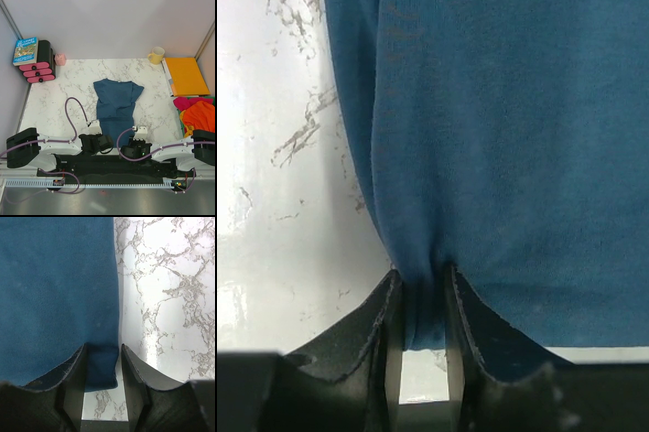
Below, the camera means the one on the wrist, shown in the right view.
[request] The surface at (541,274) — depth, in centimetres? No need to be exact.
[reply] 16 cm
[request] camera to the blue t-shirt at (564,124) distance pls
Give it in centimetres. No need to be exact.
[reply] 14 cm
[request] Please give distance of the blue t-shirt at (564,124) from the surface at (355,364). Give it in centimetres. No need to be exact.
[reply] 11 cm
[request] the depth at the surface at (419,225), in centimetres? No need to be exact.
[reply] 14 cm
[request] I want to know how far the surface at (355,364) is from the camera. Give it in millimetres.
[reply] 72 mm
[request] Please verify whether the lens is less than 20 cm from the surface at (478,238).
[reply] yes
